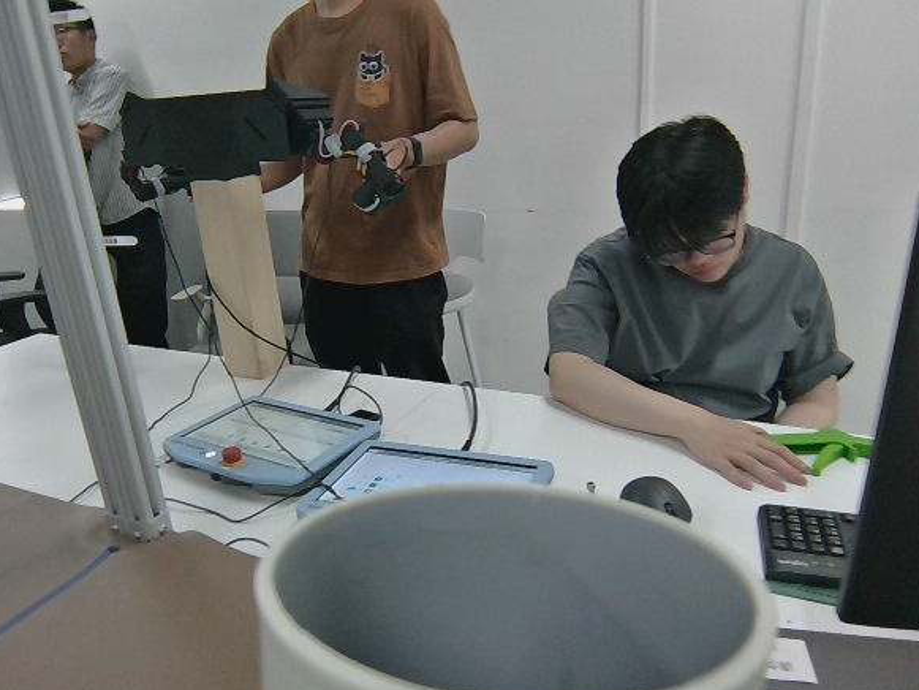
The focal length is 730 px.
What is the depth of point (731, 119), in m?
2.108
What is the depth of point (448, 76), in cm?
165.1
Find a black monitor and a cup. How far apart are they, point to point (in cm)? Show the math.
Black monitor: pixel (886, 592), depth ≈ 51.6 cm
Cup: pixel (450, 621), depth ≈ 15.1 cm
Gap across the image ≈ 33.7 cm
Depth gap = 51.6 - 15.1 = 36.5 cm
Distance = √(gap across the image² + depth gap²) = √(33.7² + 36.5²) = 49.7 cm
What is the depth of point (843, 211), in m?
2.065
